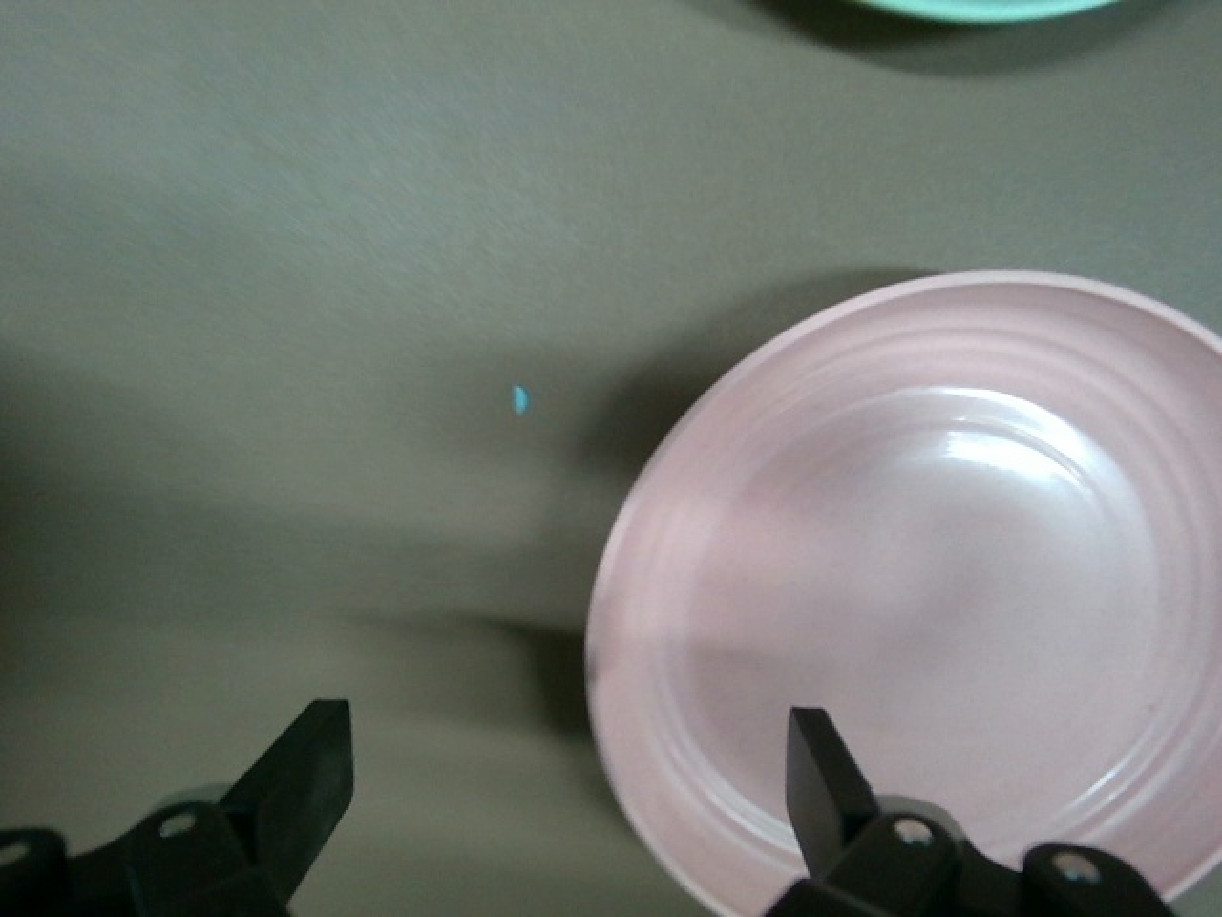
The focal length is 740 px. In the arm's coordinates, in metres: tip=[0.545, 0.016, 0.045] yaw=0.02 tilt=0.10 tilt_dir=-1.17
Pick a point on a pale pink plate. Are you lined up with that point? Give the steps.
Pale pink plate: at (917, 593)
Spot straight below the gripper: (575, 645)
Gap right in the image ≈ 0.100 m
Gap up in the image ≈ 0.014 m
Image right, in the arm's axes = (cos(yaw), sin(yaw)) = (cos(0.02), sin(0.02)) = (1.000, 0.020)
Image up, in the arm's axes = (-sin(yaw), cos(yaw)) = (-0.020, 1.000)
Move = gap right × image right + gap up × image up = 0.100 × (1.000, 0.020) + 0.014 × (-0.020, 1.000) = (0.100, 0.016) m
Target = tip + move = (0.545, 0.016) + (0.100, 0.016) = (0.645, 0.032) m
Length of the move = √(0.100² + 0.016²) = 0.101 m
Lined up (within 0.02 m)? 0.101 ≥ 0.02, so no
